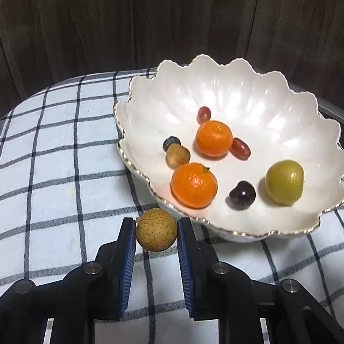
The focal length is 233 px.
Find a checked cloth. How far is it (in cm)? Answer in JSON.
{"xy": [53, 173], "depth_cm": 26.7}
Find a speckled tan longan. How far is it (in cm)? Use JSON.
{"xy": [157, 230], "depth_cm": 11.1}
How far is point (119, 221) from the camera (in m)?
0.232
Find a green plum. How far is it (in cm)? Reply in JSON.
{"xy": [284, 181], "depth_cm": 21.1}
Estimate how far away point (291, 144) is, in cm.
29.3
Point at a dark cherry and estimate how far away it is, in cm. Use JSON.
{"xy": [242, 194], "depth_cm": 22.4}
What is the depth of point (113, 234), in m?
0.223
